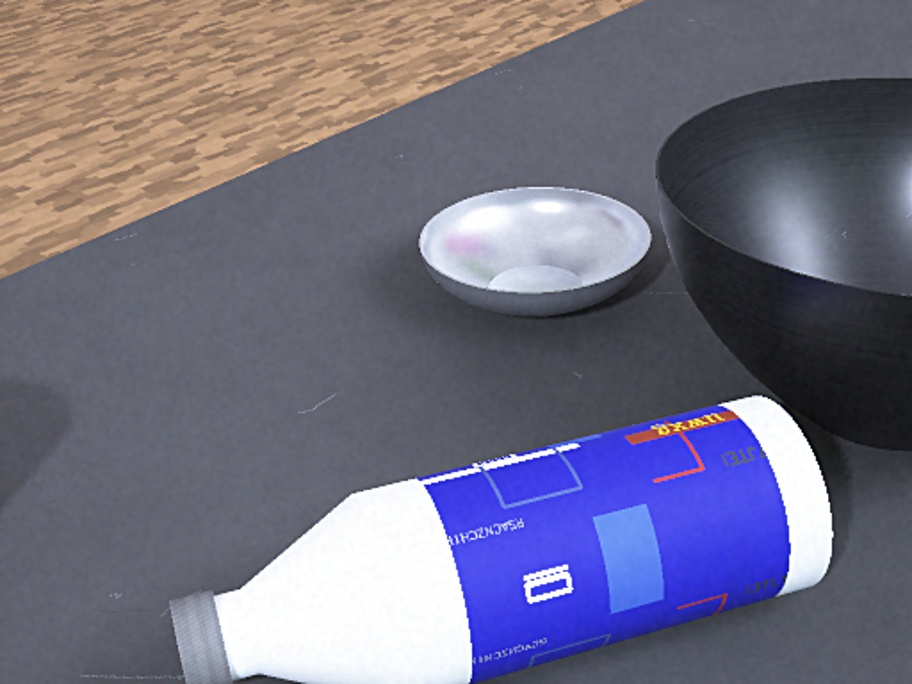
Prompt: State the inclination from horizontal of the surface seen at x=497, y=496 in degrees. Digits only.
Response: 9

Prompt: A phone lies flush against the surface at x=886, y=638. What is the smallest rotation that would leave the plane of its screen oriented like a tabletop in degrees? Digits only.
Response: 0

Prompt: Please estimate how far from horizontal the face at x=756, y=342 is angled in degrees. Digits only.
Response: 65

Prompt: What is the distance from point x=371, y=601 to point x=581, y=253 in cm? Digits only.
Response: 31.2

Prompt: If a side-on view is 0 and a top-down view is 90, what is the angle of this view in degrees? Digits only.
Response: 32

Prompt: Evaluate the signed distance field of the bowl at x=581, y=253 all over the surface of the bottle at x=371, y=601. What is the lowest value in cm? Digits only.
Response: 12.8

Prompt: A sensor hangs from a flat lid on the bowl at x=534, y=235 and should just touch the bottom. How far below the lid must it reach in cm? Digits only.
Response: 2.9

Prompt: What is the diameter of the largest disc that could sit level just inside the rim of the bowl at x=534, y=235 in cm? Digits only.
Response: 10.9

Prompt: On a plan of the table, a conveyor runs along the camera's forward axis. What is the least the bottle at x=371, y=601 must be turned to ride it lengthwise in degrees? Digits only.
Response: 74

